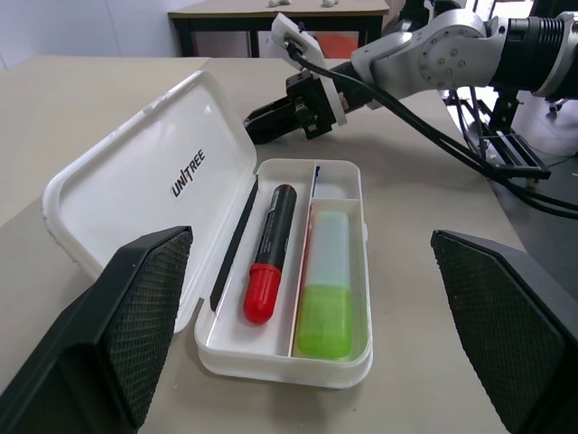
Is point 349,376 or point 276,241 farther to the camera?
point 276,241

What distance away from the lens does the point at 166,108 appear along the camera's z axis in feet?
0.663

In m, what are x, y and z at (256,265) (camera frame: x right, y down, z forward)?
(-0.019, 0.026, 0.204)

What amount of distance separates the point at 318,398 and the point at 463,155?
0.800 feet

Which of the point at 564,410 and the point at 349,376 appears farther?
the point at 349,376

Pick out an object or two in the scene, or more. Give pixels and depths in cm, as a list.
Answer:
- red marker (269, 256): 21.0 cm

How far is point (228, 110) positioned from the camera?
26.9 cm

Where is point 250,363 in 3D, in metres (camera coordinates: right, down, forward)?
(-0.017, 0.064, 0.157)

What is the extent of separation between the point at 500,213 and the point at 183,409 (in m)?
0.239

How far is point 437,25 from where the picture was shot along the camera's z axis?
279mm

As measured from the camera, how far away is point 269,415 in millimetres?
149

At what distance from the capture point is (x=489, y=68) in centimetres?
28.3

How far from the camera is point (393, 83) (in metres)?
0.314

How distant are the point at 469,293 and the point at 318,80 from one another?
0.274 metres

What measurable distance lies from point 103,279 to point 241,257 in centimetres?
15.4

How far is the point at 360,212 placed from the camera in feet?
0.784

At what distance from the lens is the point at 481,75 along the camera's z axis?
0.289 metres

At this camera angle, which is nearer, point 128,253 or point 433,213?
point 128,253
